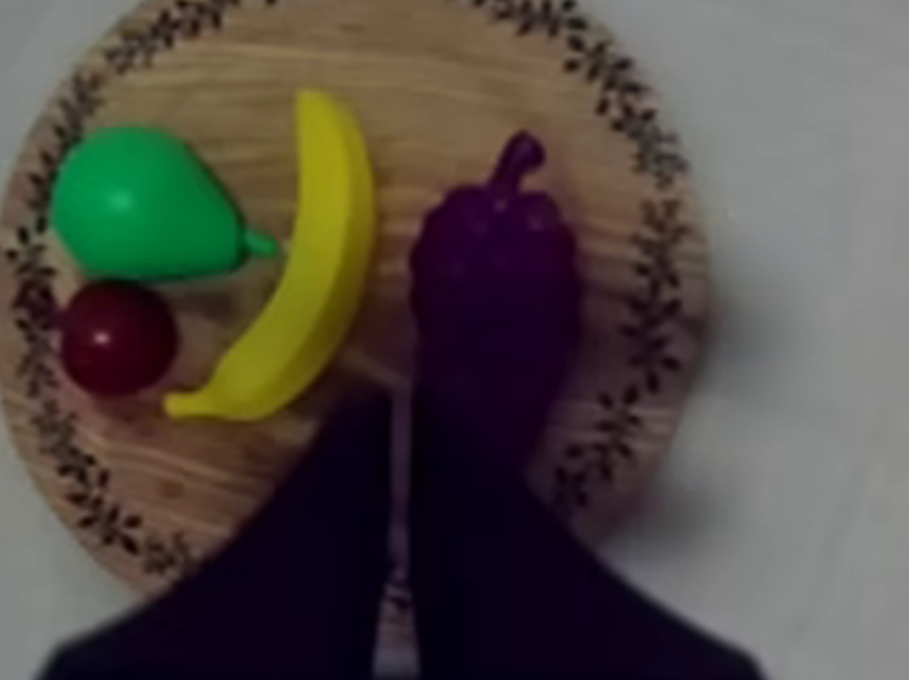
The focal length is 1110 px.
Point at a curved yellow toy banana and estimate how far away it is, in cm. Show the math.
Position in the image: (281, 352)
Opposite edges: (233, 418), (358, 132)
Span in the image = √((358 − 233)² + (418 − 132)²) = 312 px
Real span ≈ 12.4 cm
Distance = focal length × real span / span in the image = 1110 × 12.4 / 312 = 44.1 cm
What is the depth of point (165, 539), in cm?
42.2
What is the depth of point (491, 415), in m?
0.393
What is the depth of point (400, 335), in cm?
44.2
